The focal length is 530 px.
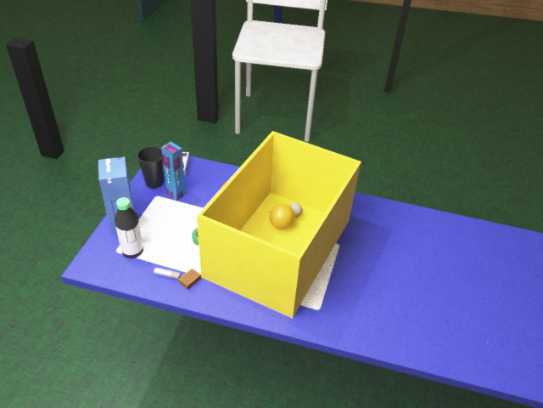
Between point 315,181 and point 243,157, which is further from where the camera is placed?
point 243,157

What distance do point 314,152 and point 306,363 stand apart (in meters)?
0.860

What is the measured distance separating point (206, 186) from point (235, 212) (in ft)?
0.815

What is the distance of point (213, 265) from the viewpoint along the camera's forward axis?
1.303 metres

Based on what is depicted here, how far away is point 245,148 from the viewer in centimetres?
280.4

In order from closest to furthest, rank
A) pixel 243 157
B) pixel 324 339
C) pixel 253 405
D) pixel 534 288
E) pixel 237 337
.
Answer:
1. pixel 324 339
2. pixel 534 288
3. pixel 253 405
4. pixel 237 337
5. pixel 243 157

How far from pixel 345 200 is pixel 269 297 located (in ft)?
1.058

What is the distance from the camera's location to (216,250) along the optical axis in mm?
1257

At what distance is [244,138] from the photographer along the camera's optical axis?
2863mm

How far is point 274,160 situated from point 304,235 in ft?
0.752

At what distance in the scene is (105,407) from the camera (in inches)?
69.45

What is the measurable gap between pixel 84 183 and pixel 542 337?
2051 mm

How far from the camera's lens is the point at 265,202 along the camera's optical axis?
1569 millimetres

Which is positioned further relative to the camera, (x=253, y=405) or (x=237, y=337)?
(x=237, y=337)

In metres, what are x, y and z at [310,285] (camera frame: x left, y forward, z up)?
(-0.098, 1.340, -0.205)

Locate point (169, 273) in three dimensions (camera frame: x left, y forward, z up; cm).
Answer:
(25.7, 134.5, -17.4)

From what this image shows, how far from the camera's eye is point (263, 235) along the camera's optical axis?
1.474 m

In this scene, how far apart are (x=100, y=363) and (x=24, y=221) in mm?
831

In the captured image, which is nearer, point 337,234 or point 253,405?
point 337,234

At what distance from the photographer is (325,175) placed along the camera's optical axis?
145.9 cm

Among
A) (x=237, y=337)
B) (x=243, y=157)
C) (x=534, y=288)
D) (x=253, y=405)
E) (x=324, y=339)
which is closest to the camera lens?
(x=324, y=339)

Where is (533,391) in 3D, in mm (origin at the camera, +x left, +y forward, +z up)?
(-585, 1170, -418)

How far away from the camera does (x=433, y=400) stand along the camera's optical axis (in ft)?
5.989
